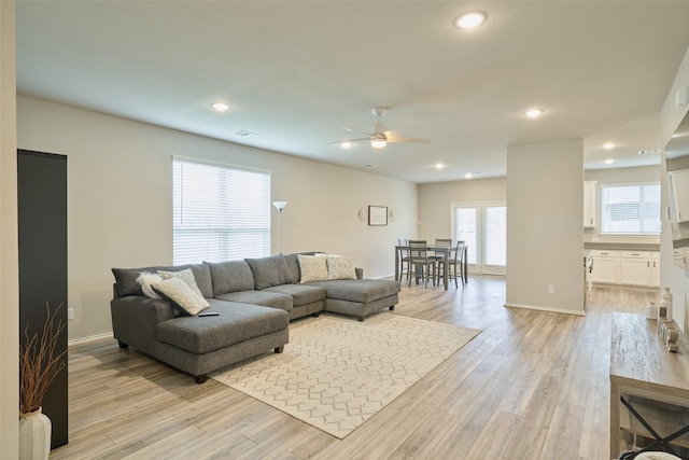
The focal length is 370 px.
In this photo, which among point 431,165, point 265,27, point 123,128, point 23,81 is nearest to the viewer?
point 265,27

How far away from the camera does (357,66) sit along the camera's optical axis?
2.92 metres

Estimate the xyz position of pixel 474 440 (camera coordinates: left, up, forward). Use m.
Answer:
(-0.81, -1.30, 2.27)

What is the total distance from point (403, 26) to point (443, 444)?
2.61 m

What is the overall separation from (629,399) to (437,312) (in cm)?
341

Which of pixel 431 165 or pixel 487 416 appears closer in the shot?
pixel 487 416

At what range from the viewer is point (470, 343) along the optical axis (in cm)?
414

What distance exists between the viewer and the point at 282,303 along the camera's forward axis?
14.8ft

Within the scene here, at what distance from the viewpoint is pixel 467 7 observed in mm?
2094

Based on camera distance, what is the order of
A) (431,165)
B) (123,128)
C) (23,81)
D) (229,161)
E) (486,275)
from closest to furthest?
(23,81), (123,128), (229,161), (431,165), (486,275)

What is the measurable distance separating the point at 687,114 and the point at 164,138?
5.11 m

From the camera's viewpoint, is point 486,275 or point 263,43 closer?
point 263,43

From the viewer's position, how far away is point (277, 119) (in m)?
4.34

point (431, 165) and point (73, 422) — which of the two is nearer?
point (73, 422)

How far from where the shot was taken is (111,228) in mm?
4270

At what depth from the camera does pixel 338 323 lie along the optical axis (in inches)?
194

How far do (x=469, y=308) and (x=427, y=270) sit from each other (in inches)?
80.2

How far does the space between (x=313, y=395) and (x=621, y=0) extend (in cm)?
324

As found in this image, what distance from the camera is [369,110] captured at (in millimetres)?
4039

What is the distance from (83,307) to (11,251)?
3003mm

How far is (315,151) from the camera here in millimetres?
6266

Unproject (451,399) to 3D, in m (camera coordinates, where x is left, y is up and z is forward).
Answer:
(-0.82, -1.30, 2.80)

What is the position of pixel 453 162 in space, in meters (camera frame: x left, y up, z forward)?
(-2.19, 1.36, 7.33)
